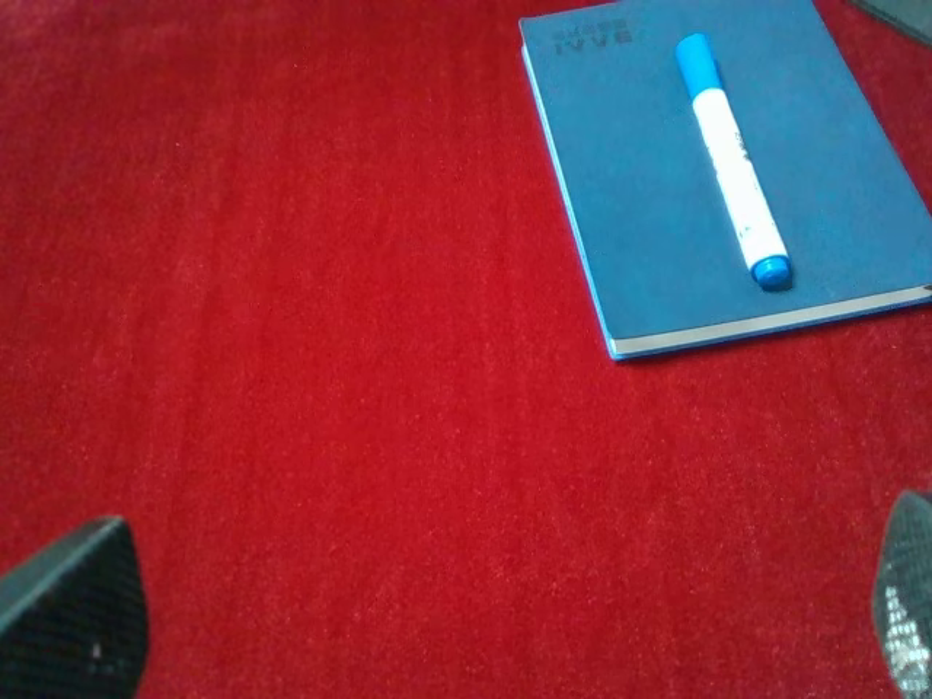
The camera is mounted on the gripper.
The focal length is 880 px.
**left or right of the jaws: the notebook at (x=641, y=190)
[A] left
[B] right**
B

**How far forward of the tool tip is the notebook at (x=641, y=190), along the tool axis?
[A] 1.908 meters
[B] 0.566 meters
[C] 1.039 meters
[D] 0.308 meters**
D

